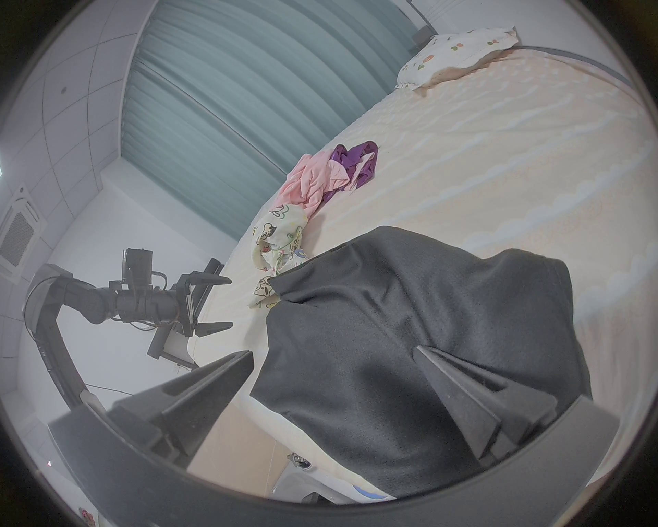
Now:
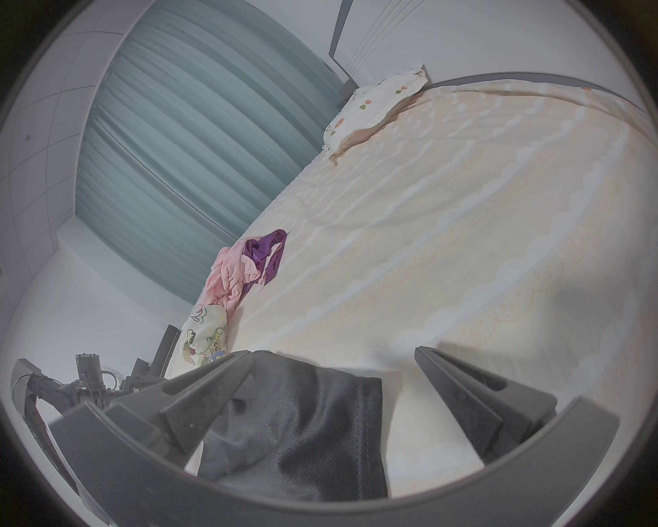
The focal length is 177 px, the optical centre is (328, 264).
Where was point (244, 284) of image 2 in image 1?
[325, 193]
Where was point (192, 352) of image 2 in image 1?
[266, 249]
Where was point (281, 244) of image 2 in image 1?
[374, 154]
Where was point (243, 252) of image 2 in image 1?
[331, 157]
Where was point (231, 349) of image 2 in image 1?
[312, 252]
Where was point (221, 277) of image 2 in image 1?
[300, 183]
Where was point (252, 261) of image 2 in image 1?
[341, 166]
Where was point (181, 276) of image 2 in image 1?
[229, 213]
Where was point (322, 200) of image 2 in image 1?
[421, 119]
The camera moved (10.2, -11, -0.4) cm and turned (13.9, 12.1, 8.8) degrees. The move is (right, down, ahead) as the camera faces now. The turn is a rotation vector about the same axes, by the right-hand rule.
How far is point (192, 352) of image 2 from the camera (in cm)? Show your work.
Same point in image 1: (266, 249)
Lens distortion: too large to triangulate
Depth ≈ 28.4 cm
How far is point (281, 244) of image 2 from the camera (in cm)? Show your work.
Same point in image 1: (374, 154)
Lens distortion: too large to triangulate
Depth ≈ 41.0 cm
